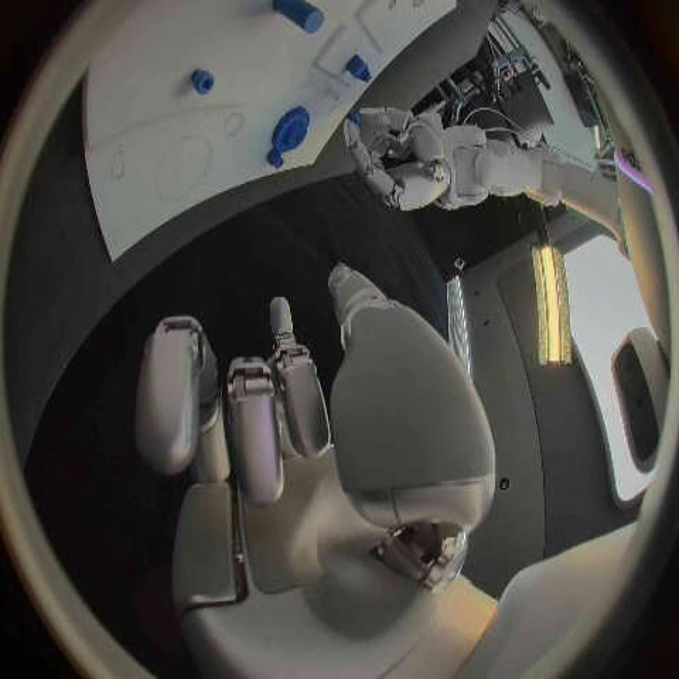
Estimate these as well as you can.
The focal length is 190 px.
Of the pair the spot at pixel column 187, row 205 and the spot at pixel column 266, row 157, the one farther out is the spot at pixel column 266, row 157.
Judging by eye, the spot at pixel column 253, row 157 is 19.8 cm from the camera.
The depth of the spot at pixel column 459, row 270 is 297.4 cm.
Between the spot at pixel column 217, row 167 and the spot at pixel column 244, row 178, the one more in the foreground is the spot at pixel column 217, row 167.
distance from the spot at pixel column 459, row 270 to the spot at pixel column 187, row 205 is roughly 382.9 cm
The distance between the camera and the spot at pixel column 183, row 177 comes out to 12.9 cm.
